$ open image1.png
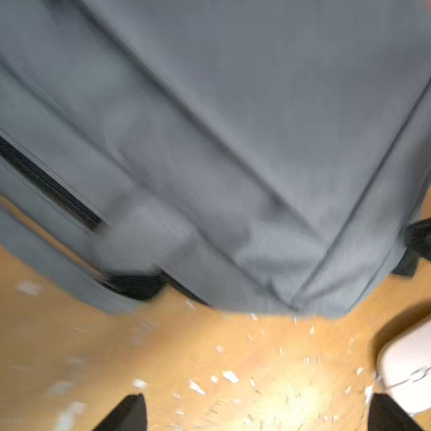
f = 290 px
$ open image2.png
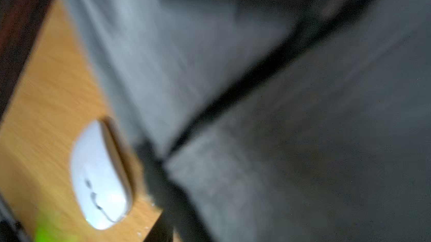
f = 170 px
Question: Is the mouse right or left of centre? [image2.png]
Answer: Left.

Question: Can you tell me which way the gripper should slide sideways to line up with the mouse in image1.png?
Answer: Right.

